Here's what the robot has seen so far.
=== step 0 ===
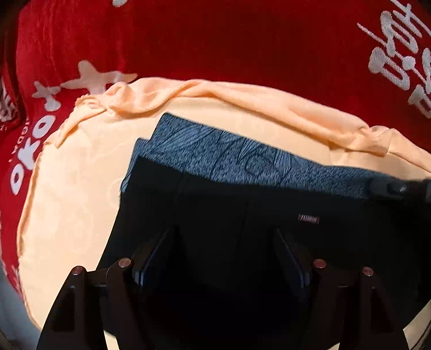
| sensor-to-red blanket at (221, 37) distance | 144 millimeters |
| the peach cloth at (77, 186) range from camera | 157 millimeters |
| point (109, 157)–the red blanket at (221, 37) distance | 174 millimeters |
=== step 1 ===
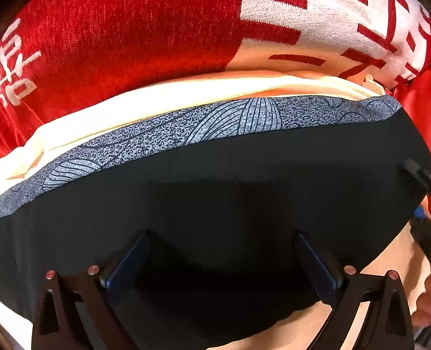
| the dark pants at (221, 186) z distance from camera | 117 millimeters |
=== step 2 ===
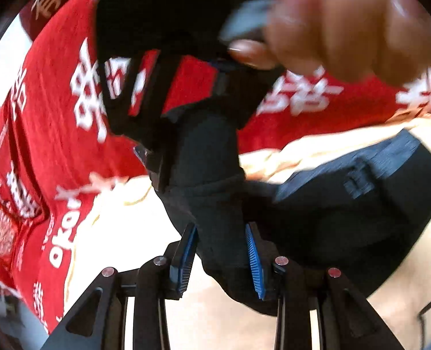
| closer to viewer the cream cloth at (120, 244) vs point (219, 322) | point (219, 322) |
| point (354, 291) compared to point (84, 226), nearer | point (354, 291) |
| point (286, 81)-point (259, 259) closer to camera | point (259, 259) |
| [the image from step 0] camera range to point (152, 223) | 129 millimeters |
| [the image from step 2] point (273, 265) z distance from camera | 73 millimeters |
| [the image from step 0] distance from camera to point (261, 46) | 144 millimeters |
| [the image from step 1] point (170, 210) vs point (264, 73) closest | point (170, 210) |
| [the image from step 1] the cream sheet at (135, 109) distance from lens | 135 millimeters |
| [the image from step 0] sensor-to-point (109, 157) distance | 166 millimeters |
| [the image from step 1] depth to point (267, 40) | 110 millimeters |
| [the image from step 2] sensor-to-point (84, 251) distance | 290 millimeters |
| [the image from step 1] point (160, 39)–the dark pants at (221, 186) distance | 120 millimeters |
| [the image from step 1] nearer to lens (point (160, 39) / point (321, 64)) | point (160, 39) |
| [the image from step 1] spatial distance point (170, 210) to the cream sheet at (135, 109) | 93 millimeters |
